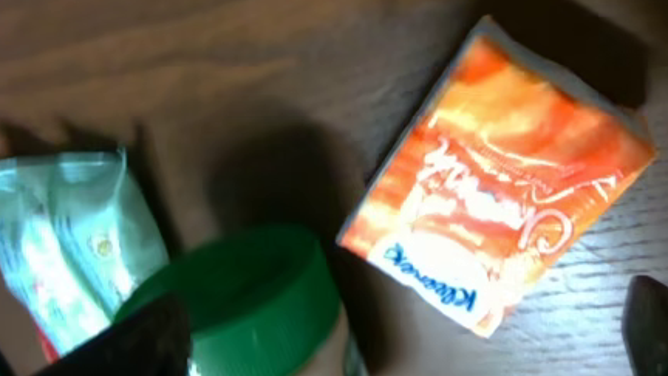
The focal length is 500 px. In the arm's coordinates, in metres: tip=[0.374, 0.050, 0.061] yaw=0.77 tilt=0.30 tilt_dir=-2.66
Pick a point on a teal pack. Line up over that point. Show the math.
Teal pack: at (53, 240)
Spot straight below the gripper: (441, 226)
Error right in the image ≈ -0.148 m
Error up in the image ≈ -0.033 m
Image right, in the arm's axes = (cos(yaw), sin(yaw)) = (cos(0.77), sin(0.77)) = (0.718, 0.696)
Image up, in the arm's axes = (-sin(yaw), cos(yaw)) = (-0.696, 0.718)
Move = error right × image right + error up × image up = -0.148 × (0.718, 0.696) + (-0.033) × (-0.696, 0.718) = (-0.083, -0.127) m
Goal = tip + move = (0.374, 0.050) + (-0.083, -0.127) = (0.291, -0.077) m
Length of the move = √((-0.083)² + (-0.127)²) = 0.152 m
Lined up before moving (within 0.02 m)? 0.152 ≥ 0.02, so no
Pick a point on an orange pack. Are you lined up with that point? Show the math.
Orange pack: at (501, 192)
Spot straight below the gripper: (441, 226)
Error right in the image ≈ 0.015 m
Error up in the image ≈ 0.012 m
Image right, in the arm's axes = (cos(yaw), sin(yaw)) = (cos(0.77), sin(0.77)) = (0.718, 0.696)
Image up, in the arm's axes = (-sin(yaw), cos(yaw)) = (-0.696, 0.718)
Move = error right × image right + error up × image up = 0.015 × (0.718, 0.696) + 0.012 × (-0.696, 0.718) = (0.002, 0.019) m
Goal = tip + move = (0.374, 0.050) + (0.002, 0.019) = (0.376, 0.069) m
Length of the move = √(0.002² + 0.019²) = 0.019 m
Lined up (within 0.02 m)? 0.019 < 0.02, so yes
